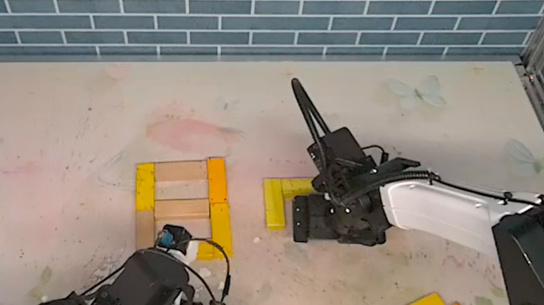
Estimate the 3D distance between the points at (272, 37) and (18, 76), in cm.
51.1
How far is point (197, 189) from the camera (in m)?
1.043
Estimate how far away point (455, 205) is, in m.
0.607
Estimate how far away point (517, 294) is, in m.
0.530
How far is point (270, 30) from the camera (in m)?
1.228
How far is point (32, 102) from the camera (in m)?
1.169
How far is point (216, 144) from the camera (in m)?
1.107
